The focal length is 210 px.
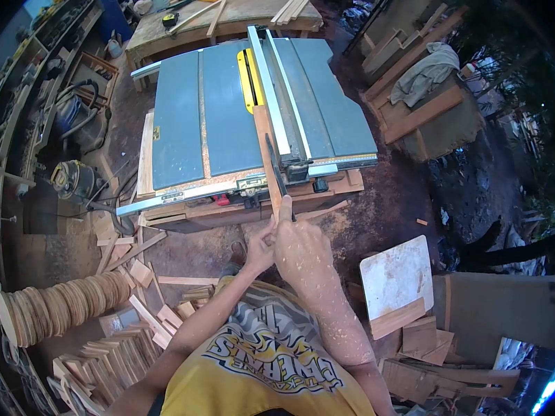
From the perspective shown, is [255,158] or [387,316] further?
[387,316]

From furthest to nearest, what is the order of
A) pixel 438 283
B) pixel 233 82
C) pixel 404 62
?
pixel 438 283 → pixel 404 62 → pixel 233 82

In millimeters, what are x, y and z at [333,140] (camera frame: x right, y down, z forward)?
(162, -199, 590)

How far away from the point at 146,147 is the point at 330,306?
0.897 m

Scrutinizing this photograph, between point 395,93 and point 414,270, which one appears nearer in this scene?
point 414,270

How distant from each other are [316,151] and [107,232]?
1518 millimetres

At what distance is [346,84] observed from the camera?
5.040 feet

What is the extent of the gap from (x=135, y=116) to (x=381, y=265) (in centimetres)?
209.9

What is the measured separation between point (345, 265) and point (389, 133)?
112.9 centimetres

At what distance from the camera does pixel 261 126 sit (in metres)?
0.554

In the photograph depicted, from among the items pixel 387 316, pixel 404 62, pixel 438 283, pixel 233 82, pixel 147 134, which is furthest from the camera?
pixel 438 283

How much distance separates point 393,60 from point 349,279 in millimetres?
1748

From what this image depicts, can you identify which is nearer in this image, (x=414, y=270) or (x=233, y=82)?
(x=233, y=82)

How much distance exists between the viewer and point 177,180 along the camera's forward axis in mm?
532

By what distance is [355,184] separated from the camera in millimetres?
909

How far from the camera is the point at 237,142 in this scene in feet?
1.834

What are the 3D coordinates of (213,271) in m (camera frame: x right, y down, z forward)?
(-0.416, 0.416, 1.317)

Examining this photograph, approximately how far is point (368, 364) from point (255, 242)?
345 mm

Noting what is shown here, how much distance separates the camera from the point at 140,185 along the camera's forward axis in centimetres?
73.7

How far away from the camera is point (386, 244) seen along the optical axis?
1441 mm

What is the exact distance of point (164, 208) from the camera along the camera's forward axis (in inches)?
30.73

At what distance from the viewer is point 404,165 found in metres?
1.546

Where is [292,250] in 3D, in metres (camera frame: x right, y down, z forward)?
(0.019, 0.053, 0.261)
